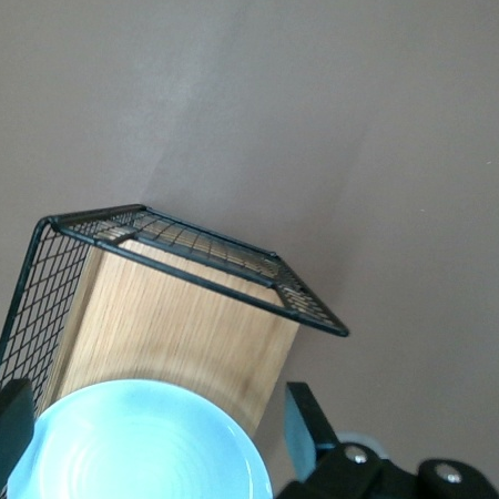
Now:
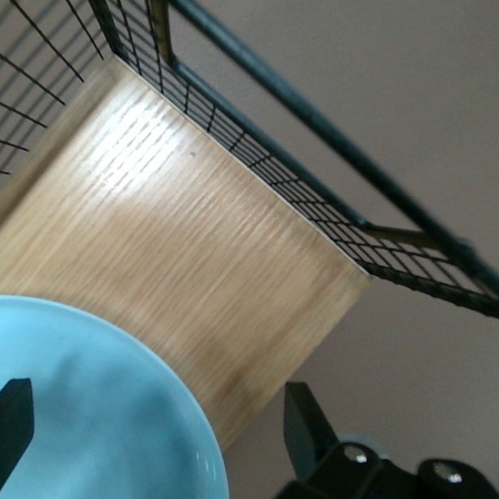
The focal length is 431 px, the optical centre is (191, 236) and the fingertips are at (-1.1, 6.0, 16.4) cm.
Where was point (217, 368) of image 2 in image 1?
[233, 381]
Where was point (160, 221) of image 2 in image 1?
[164, 309]
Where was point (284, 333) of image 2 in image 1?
[265, 348]
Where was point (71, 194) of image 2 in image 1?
[107, 311]
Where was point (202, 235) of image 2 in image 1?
[192, 308]
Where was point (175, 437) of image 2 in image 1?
[220, 432]
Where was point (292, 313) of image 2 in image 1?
[265, 335]
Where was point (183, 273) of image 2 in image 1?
[190, 333]
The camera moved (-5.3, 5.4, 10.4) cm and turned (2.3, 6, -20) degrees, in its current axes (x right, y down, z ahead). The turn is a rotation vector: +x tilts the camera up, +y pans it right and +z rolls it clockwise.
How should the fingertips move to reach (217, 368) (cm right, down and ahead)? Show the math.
Match in image 1: (233, 381)
Lens distortion: small
Without the rotation = (233, 381) rotated by (-2.3, -6, 20) degrees = (133, 398)
Disparity in x = 133 - 217 = -84 px
Pixels from centre = 133 - 191 = -58 px
Depth = (focal length * move right - pixels from centre * move ahead) / disparity = (431 * (-5.3) - (-58) * 10.4) / (-84) = (-2284.3 - (-603.2)) / (-84) = -1681.1 / (-84) = 20.0 cm
Right of the camera = (x - centre x) * depth / focal length = (217 - 191) * 20.0 / 431 = 1.2 cm
Down from the camera = (y - centre y) * depth / focal length = (368 - 236) * 20.0 / 431 = 6.1 cm
Offset = (right, down, depth) - fingertips = (1.2, 6.1, 20.0) - (-1.1, 6.0, 16.4) = (2.3, 0.1, 3.6) cm
Between the fingers? no
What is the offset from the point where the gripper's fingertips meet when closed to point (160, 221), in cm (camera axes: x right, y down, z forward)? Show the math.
Match in image 1: (164, 309)
Lens distortion: small
Without the rotation = (164, 309) rotated by (-2.3, -6, 20) degrees = (92, 306)
Disparity in y = 306 - 221 = 85 px
Pixels from centre = 306 - 236 = 70 px
Depth = (focal length * move down - pixels from centre * move ahead) / disparity = (431 * 5.4 - 70 * 10.4) / 85 = (2327.4 - 728) / 85 = 1599.4 / 85 = 18.8 cm
Right of the camera = (x - centre x) * depth / focal length = (160 - 191) * 18.8 / 431 = -1.4 cm
Down from the camera = (y - centre y) * depth / focal length = (221 - 236) * 18.8 / 431 = -0.7 cm
Offset = (right, down, depth) - fingertips = (-1.4, -0.7, 18.8) - (-1.1, 6.0, 16.4) = (-0.3, -6.7, 2.4) cm
Between the fingers? no
